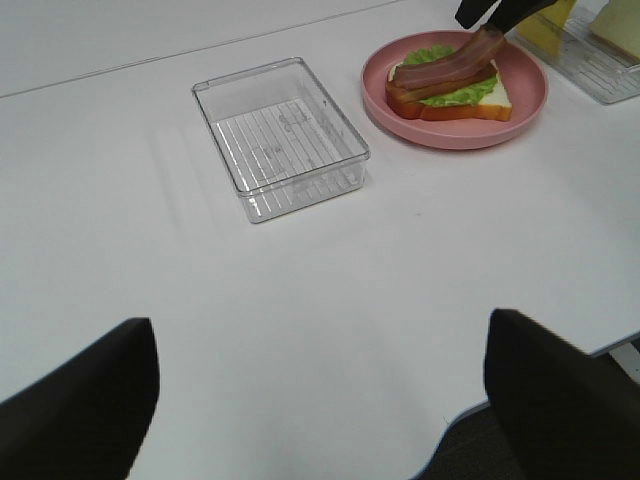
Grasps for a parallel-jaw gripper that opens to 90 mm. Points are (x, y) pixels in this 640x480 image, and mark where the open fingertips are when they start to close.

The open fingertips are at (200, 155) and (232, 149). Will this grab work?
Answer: Yes

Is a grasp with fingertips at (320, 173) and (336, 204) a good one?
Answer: Yes

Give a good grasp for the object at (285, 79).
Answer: [[305, 119], [351, 115]]

